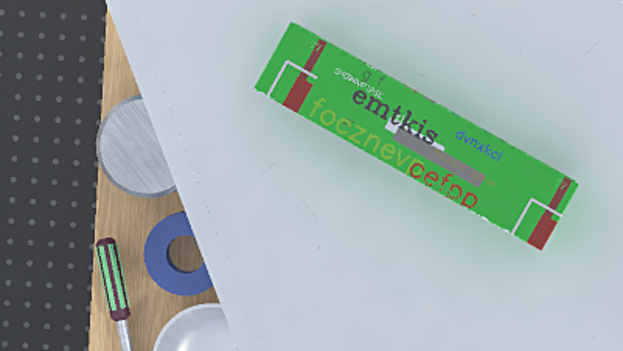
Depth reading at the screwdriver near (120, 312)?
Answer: 1.64 m
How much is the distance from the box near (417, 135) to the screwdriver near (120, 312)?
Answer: 0.60 m
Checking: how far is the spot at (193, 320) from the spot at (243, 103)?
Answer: 0.52 m
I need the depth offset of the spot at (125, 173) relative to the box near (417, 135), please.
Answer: 0.51 m
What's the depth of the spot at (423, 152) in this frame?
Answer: 1.10 m
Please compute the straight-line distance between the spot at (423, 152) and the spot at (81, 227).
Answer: 1.43 m
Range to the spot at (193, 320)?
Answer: 1.64 m
